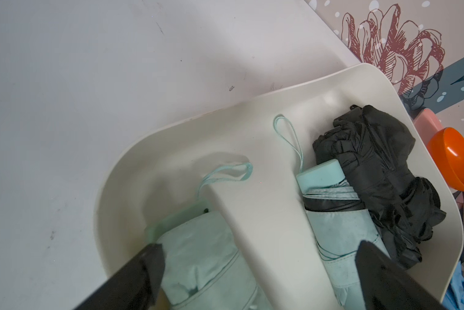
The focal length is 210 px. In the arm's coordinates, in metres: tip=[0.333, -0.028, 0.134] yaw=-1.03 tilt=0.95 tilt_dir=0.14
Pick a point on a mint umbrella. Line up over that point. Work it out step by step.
Mint umbrella: at (199, 260)
Where the gripper would land: (214, 239)
Error right in the image ≈ -0.011 m
Error up in the image ≈ -0.012 m
Image right, in the arm's axes = (cos(yaw), sin(yaw)) = (cos(-1.03), sin(-1.03)) = (0.515, -0.857)
Image up, in the arm's axes = (-sin(yaw), cos(yaw)) = (0.857, 0.515)
Move = error right × image right + error up × image up = -0.011 × (0.515, -0.857) + (-0.012) × (0.857, 0.515) = (-0.016, 0.003) m
New position = tip + move = (0.333, -0.028) + (-0.016, 0.003) = (0.317, -0.025) m
Length of the move = √((-0.016)² + 0.003²) = 0.016 m
Lined up before the move (within 0.02 m)? 0.016 < 0.02, so yes
